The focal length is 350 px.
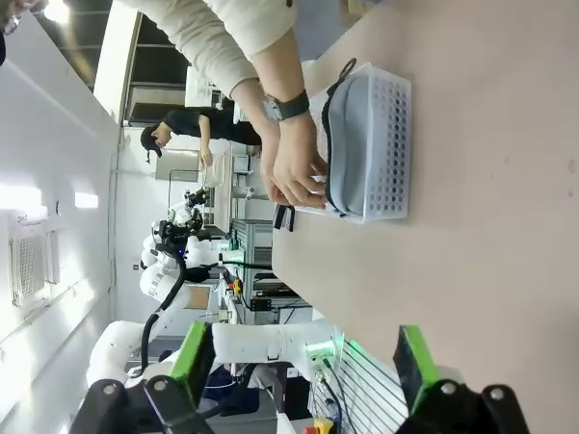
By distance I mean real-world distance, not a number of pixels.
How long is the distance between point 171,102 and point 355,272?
5.799m

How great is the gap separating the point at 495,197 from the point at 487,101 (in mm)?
102

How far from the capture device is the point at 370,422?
72.9 centimetres

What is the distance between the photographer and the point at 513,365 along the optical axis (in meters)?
0.262

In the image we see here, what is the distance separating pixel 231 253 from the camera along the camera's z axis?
2511 millimetres

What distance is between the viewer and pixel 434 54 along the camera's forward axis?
0.390m

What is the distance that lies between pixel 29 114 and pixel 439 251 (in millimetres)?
3023

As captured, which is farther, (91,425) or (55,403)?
(55,403)

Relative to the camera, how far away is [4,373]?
5.464ft

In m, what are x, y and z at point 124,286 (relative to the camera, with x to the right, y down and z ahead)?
(-2.765, 1.158, 5.304)

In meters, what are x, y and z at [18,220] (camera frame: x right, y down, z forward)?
(-2.141, 0.020, 2.157)

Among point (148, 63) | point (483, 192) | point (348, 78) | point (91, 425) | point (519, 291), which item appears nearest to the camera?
point (91, 425)

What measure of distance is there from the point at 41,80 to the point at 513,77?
10.516 ft

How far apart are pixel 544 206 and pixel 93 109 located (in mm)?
4599

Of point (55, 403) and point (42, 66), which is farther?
point (55, 403)

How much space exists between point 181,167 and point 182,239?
183.39 inches

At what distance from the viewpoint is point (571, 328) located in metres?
0.207

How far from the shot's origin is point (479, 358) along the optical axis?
0.308m

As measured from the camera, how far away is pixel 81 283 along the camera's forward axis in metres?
3.704

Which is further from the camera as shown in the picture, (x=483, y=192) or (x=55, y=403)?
(x=55, y=403)

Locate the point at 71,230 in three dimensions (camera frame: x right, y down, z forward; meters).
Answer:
(-2.517, 0.147, 3.470)

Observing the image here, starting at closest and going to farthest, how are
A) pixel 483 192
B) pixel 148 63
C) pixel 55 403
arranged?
pixel 483 192, pixel 55 403, pixel 148 63

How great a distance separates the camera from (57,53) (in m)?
2.382
